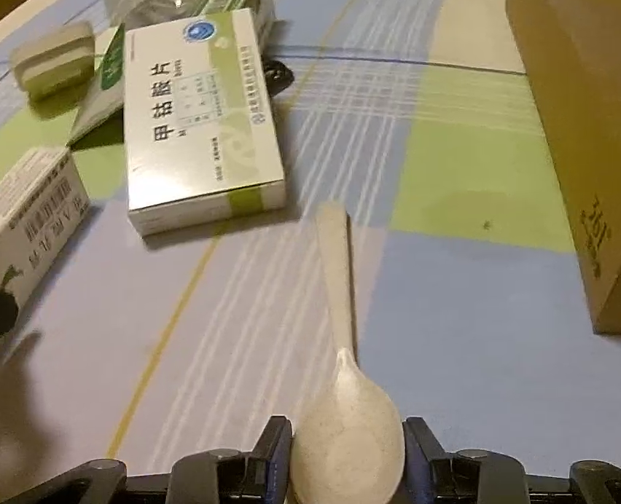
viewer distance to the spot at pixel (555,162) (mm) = 262
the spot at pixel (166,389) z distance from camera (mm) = 190
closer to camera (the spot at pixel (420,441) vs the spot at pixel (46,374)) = spot at pixel (420,441)
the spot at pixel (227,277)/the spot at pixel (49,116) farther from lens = spot at pixel (49,116)
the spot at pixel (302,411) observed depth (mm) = 180
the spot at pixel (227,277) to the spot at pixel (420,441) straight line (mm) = 133
